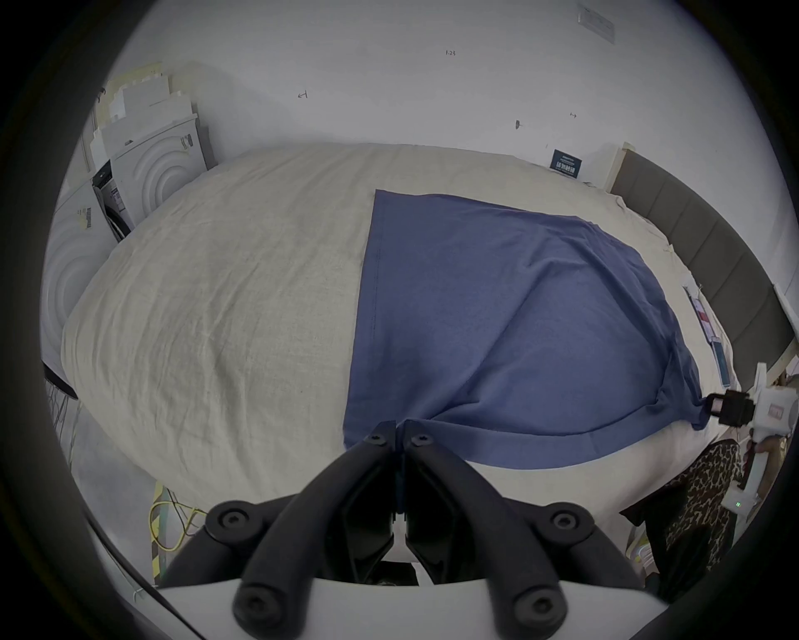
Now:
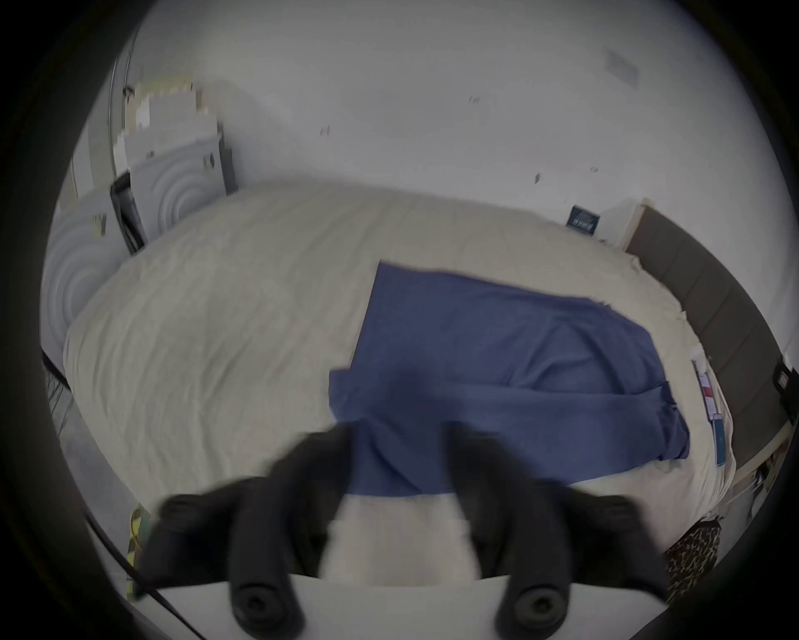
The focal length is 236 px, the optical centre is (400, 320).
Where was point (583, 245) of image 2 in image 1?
[567, 184]
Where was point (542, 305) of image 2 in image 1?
[534, 221]
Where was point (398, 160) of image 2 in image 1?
[378, 115]
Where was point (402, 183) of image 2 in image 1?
[384, 137]
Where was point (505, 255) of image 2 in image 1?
[493, 186]
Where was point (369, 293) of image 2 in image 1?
[370, 215]
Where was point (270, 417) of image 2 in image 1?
[286, 324]
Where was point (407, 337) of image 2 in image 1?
[412, 244]
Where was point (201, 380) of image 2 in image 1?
[209, 310]
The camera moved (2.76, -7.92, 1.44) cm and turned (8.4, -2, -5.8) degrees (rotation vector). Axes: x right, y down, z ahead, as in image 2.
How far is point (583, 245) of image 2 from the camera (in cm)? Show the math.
In image 1: (567, 184)
Lens distortion: too large to triangulate
Estimated depth ≈ 71.1 cm
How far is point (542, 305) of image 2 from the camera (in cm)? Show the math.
In image 1: (534, 221)
Lens distortion: too large to triangulate
Estimated depth ≈ 38.8 cm
